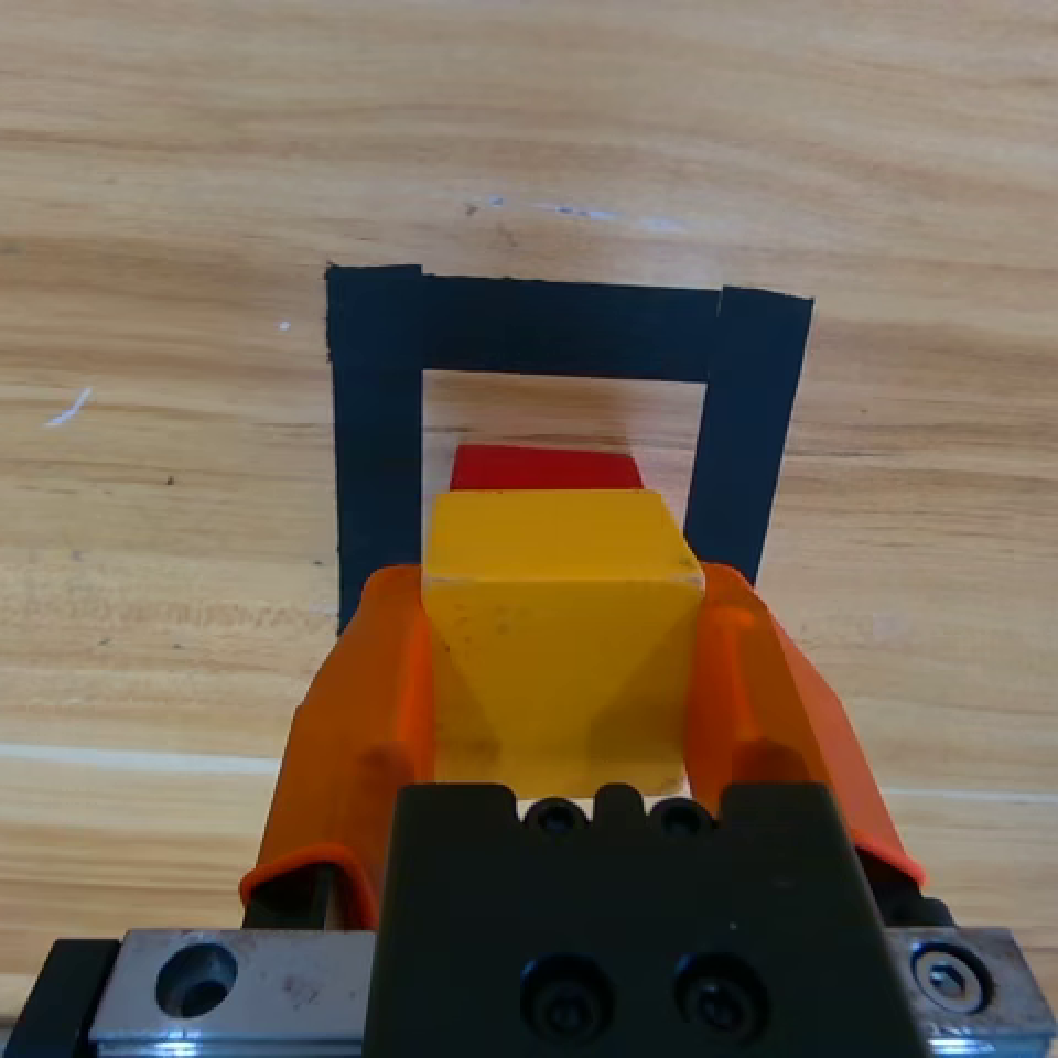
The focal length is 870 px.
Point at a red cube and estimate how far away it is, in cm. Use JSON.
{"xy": [545, 468], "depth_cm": 19.2}
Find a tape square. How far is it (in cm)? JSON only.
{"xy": [375, 441], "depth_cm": 19.5}
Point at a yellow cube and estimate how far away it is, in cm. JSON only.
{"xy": [560, 596], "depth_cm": 12.5}
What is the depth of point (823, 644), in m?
0.219
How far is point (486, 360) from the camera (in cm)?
18.7
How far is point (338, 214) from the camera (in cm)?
17.4
